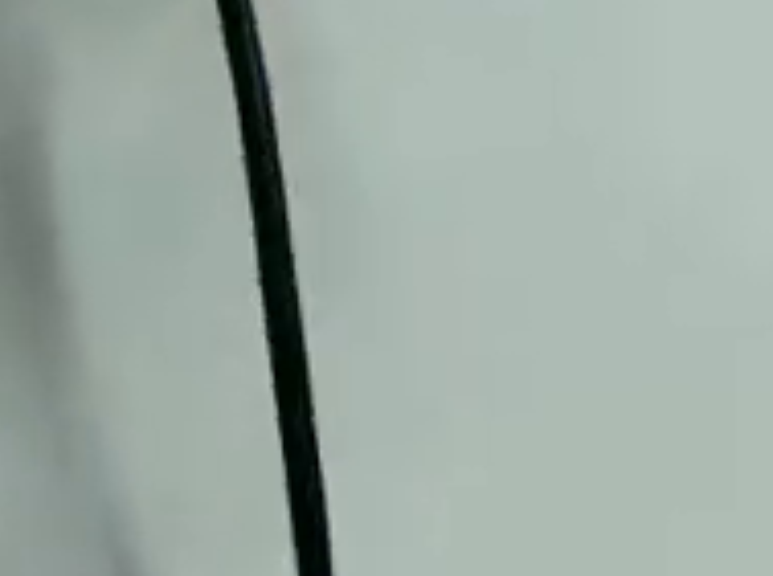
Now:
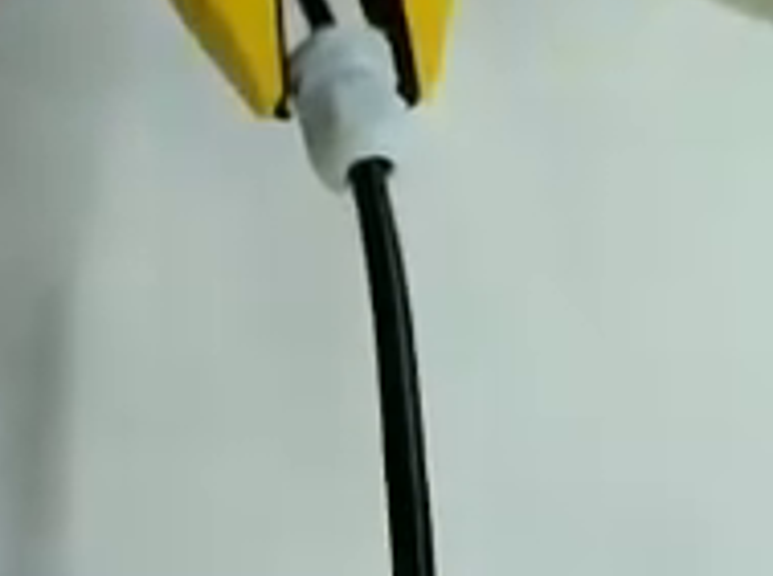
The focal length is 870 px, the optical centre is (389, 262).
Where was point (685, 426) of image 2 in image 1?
[654, 147]
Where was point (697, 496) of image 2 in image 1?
[684, 208]
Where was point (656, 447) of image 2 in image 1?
[628, 169]
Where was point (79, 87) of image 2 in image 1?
out of view
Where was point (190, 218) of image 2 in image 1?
[105, 56]
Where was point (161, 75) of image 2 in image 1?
out of view
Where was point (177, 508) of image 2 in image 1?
[140, 311]
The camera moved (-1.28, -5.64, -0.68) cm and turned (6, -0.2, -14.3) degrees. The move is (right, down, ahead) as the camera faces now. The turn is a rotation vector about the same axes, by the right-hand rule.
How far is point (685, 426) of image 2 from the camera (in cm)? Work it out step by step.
Match in image 1: (654, 147)
Lens distortion: too large to triangulate
Estimated depth ≈ 37.3 cm
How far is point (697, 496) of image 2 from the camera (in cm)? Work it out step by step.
Match in image 1: (684, 208)
Lens distortion: too large to triangulate
Estimated depth ≈ 34.9 cm
